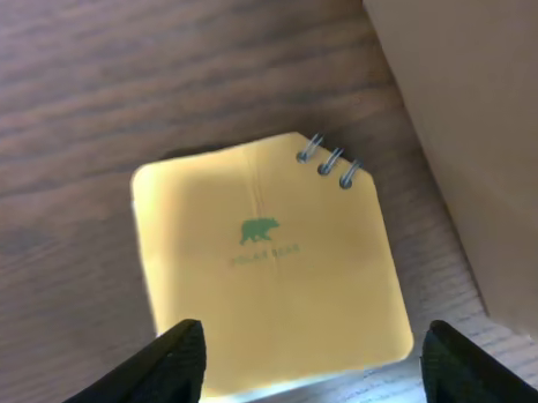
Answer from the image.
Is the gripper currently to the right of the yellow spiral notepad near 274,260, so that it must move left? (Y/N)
Y
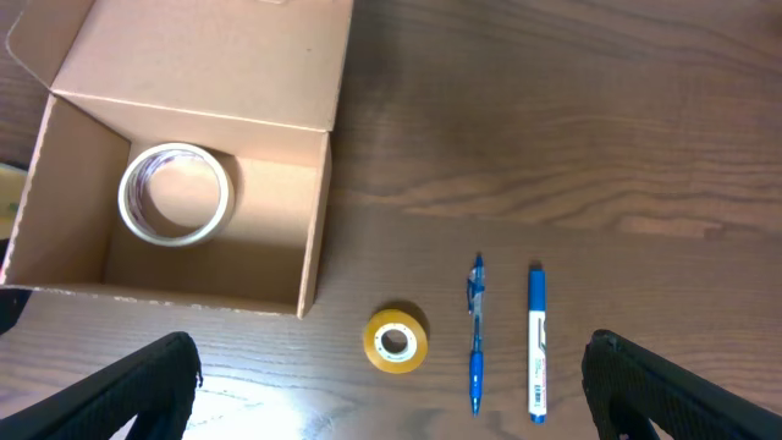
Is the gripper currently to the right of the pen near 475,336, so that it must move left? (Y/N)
N
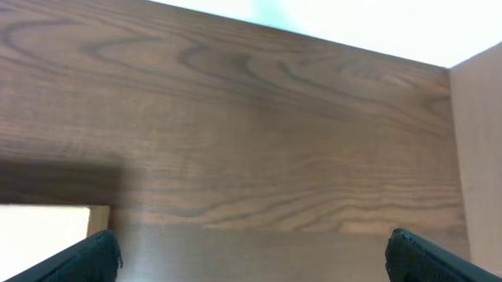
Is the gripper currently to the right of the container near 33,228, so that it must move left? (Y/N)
Y
